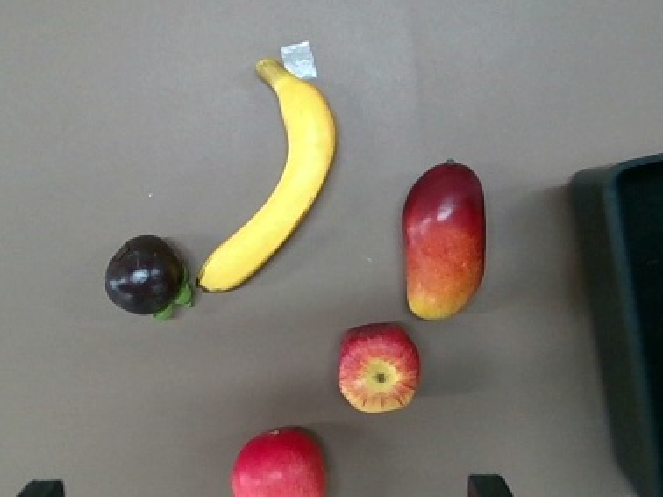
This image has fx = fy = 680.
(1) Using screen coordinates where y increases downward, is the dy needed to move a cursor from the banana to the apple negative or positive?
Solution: positive
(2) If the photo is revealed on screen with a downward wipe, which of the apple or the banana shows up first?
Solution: the banana
